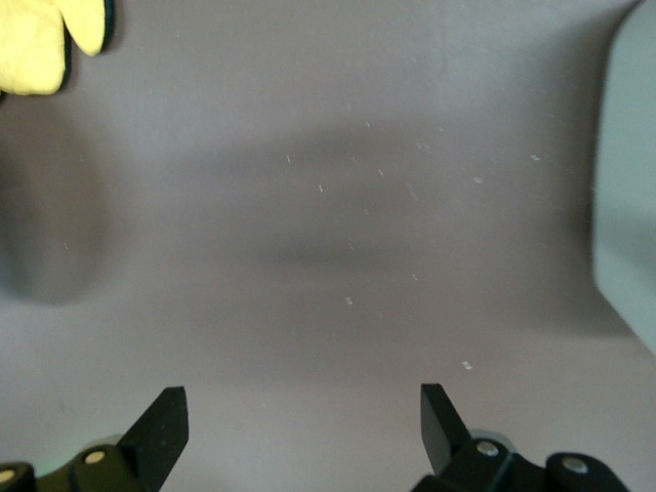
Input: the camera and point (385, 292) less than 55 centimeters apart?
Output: yes
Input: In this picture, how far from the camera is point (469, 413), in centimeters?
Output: approx. 42.1 centimeters
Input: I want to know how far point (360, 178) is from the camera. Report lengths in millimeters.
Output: approx. 365 millimeters
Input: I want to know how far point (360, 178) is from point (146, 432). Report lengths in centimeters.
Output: approx. 28.7 centimeters
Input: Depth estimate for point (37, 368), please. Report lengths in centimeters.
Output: approx. 56.5 centimeters
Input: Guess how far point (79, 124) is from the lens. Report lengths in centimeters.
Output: approx. 41.7 centimeters
